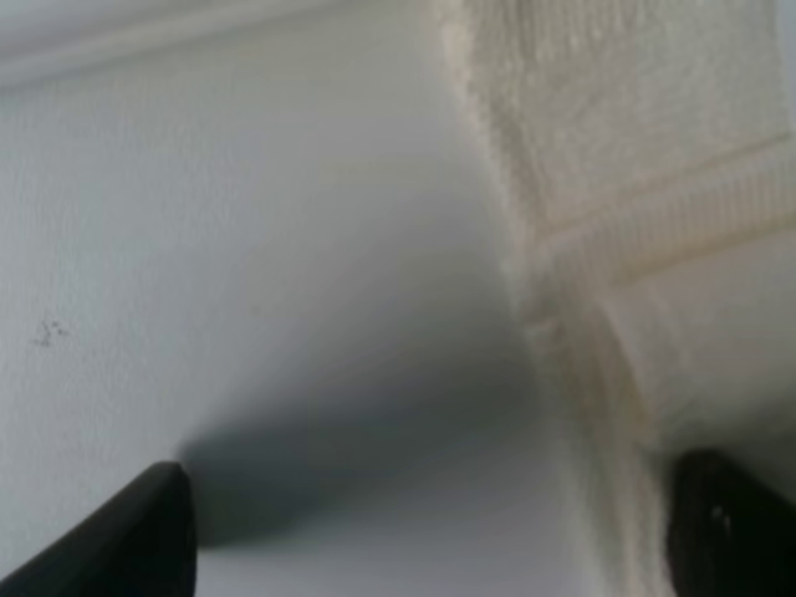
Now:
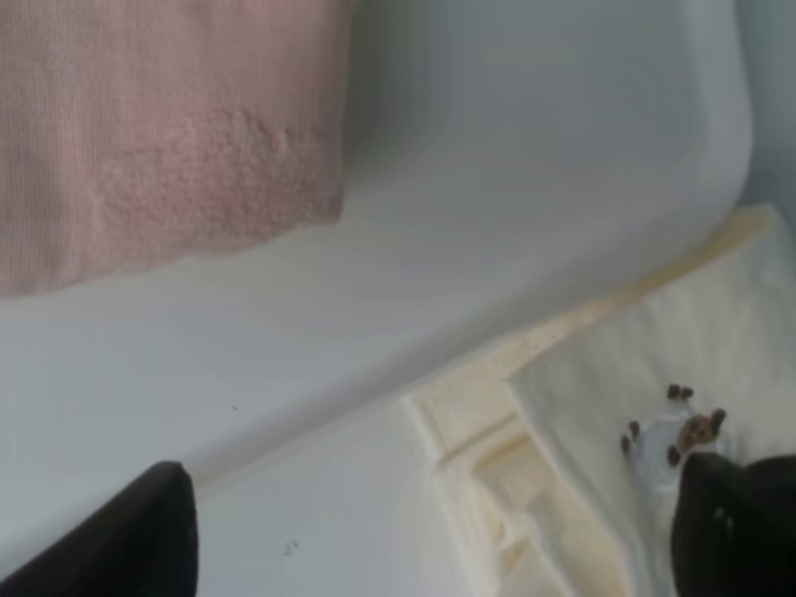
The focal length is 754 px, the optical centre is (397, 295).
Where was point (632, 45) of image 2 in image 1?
out of view
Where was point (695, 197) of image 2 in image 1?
out of view
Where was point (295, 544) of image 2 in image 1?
[45, 340]
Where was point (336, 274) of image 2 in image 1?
out of view
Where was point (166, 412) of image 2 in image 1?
out of view
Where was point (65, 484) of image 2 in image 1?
out of view
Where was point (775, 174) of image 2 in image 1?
out of view
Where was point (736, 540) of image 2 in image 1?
on the gripper
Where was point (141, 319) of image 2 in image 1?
out of view
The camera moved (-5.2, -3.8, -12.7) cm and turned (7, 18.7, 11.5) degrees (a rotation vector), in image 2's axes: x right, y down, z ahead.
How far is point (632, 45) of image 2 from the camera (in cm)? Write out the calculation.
Match in image 1: out of view, so can't triangulate
Depth by eye ≈ 23.1 cm
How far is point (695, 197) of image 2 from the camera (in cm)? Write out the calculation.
Match in image 1: out of view, so can't triangulate
Depth by eye ≈ 25.0 cm
